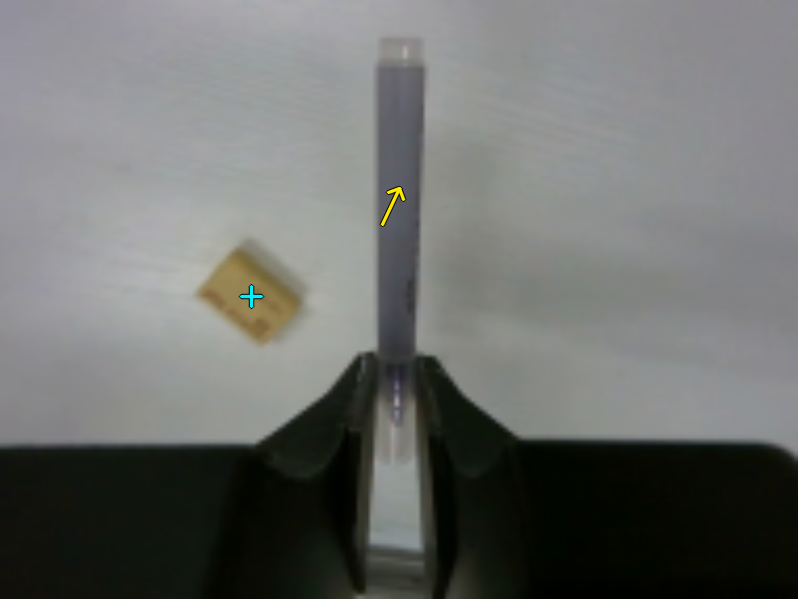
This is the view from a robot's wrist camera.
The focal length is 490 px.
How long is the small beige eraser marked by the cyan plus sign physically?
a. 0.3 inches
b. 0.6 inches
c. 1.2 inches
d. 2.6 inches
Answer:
c
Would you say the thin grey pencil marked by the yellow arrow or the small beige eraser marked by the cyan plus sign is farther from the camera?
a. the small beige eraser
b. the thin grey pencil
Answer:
a
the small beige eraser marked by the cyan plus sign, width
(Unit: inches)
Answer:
0.9 inches.
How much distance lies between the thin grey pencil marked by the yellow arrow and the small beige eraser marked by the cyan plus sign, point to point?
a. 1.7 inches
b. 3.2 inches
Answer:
b
